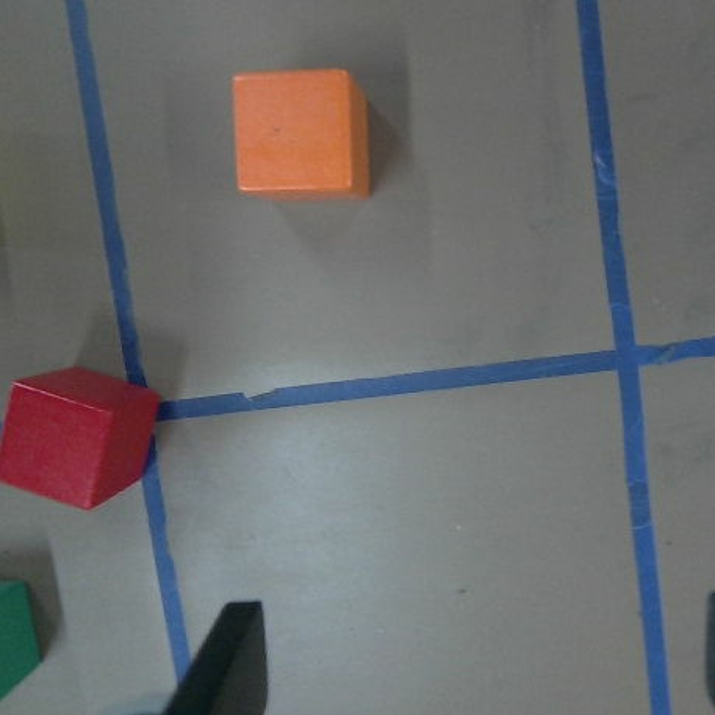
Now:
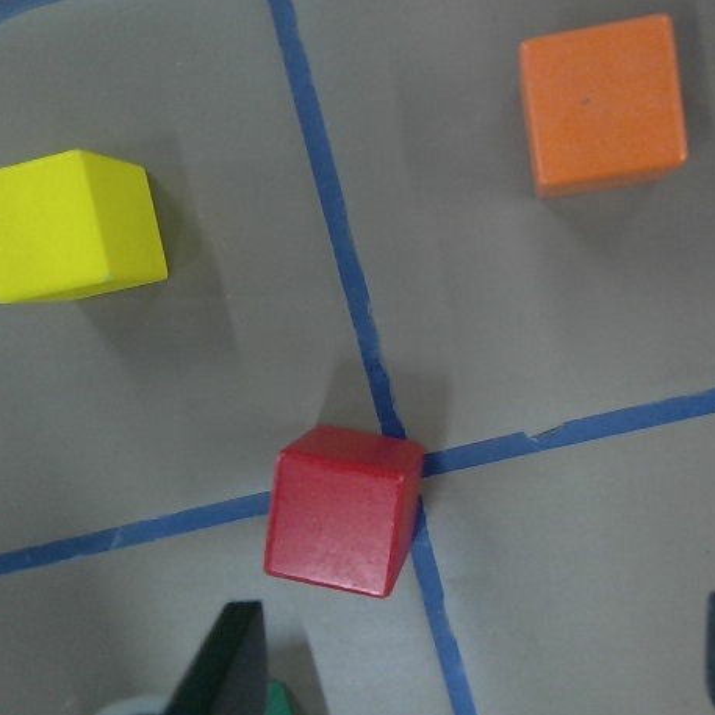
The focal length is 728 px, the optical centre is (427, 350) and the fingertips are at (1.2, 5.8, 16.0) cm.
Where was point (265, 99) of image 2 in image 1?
[55, 84]
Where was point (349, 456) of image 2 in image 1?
[77, 392]
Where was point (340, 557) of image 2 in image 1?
[57, 475]
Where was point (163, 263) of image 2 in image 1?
out of view
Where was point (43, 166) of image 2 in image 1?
out of view
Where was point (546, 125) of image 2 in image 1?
[246, 144]
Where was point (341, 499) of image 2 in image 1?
[61, 426]
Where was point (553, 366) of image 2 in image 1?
[270, 341]
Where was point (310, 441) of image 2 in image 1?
[51, 378]
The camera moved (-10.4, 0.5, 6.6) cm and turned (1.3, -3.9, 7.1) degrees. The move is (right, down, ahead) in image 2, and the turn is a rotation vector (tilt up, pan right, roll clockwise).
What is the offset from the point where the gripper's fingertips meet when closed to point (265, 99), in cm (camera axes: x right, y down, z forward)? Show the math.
Same point in image 1: (55, 84)
Lens distortion: small
With the camera's turn undone = (55, 84) rotated by (-1.3, 3.9, -7.1) degrees = (90, 154)
Shift in x = 90 − 265 = -175 px
Pixels from centre = 90 − 427 = -337 px
Depth = (focal length × move right − pixels from centre × move ahead) ÷ shift = (728 × (-10.4) − (-337) × 6.6) ÷ (-175) = (-7571.2 − (-2224.2)) ÷ (-175) = -5347 ÷ (-175) = 30.6 cm
Right of the camera = (x − centre x) × depth ÷ focal length = (265 − 427) × 30.6 ÷ 728 = -6.8 cm
Down from the camera = (y − centre y) × depth ÷ focal length = (99 − 350) × 30.6 ÷ 728 = -10.6 cm
From the fingertips = (right, down, depth) − fingertips = (-6.8, -10.6, 30.6) − (1.2, 5.8, 16.0) = (-8.0, -16.4, 14.6) cm
Would the fingertips close on that exact spot? no
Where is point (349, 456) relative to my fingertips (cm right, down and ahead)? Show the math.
Same point in image 1: (77, 392)
Lens distortion: small
With the camera's turn undone = (77, 392) rotated by (-1.3, 3.9, -7.1) degrees = (144, 446)
Shift in x = 144 − 349 = -205 px
Pixels from centre = 144 − 427 = -283 px
Depth = (focal length × move right − pixels from centre × move ahead) ÷ shift = (728 × (-10.4) − (-283) × 6.6) ÷ (-205) = (-7571.2 − (-1867.8)) ÷ (-205) = -5703.4 ÷ (-205) = 27.8 cm
Right of the camera = (x − centre x) × depth ÷ focal length = (349 − 427) × 27.8 ÷ 728 = -3.0 cm
Down from the camera = (y − centre y) × depth ÷ focal length = (456 − 350) × 27.8 ÷ 728 = 4.0 cm
From the fingertips = (right, down, depth) − fingertips = (-3.0, 4.0, 27.8) − (1.2, 5.8, 16.0) = (-4.2, -1.8, 11.8) cm
Would the fingertips close on that exact spot? no
